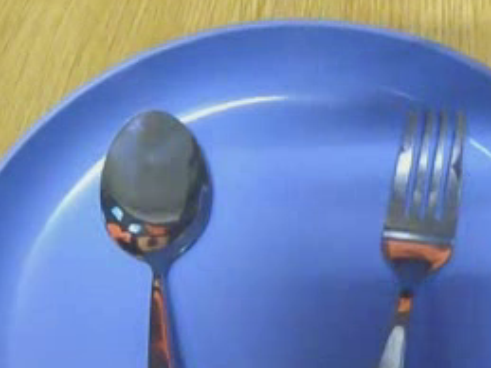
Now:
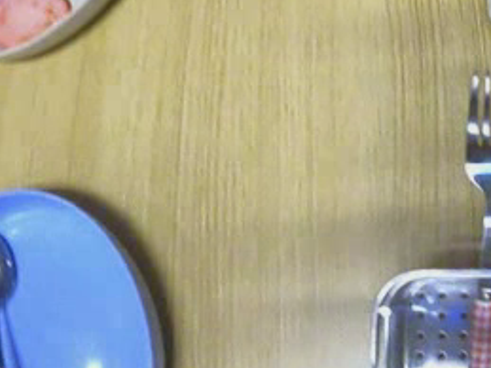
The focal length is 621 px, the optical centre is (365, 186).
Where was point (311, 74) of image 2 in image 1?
out of view
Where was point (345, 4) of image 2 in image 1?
out of view
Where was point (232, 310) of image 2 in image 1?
out of view
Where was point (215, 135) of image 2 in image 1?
out of view
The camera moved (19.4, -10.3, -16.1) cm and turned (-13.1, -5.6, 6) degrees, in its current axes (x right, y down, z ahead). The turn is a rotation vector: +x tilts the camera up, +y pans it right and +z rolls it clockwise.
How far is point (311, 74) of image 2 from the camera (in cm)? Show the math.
In image 1: out of view, so can't triangulate
Depth by eye: about 34.5 cm
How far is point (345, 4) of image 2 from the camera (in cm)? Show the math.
In image 1: out of view, so can't triangulate
Depth by eye: about 35.0 cm
